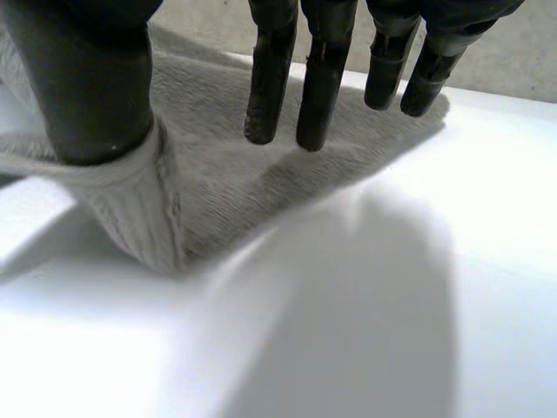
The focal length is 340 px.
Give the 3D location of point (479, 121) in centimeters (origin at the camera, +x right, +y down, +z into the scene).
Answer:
(28.2, -11.7, 47.0)

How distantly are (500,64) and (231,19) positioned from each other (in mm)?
532

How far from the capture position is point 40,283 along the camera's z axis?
27.7 centimetres

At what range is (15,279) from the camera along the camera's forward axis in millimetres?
278

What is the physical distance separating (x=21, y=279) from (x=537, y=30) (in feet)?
2.431

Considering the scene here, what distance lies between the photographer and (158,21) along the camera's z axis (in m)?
0.826

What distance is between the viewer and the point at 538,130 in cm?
45.4

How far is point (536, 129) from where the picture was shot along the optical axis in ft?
1.496

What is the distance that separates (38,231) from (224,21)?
2.038 feet

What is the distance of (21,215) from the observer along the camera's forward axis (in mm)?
329

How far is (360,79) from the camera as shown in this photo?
625 millimetres

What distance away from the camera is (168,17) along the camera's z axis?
31.93 inches

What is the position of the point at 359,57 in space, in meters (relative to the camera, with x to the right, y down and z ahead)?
(0.161, -0.288, 0.660)

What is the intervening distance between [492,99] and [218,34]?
57.1 cm

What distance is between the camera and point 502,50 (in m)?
0.556

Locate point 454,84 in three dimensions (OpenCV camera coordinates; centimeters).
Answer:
(31.9, -21.6, 60.5)

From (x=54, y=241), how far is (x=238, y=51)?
608mm

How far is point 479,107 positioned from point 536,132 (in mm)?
90
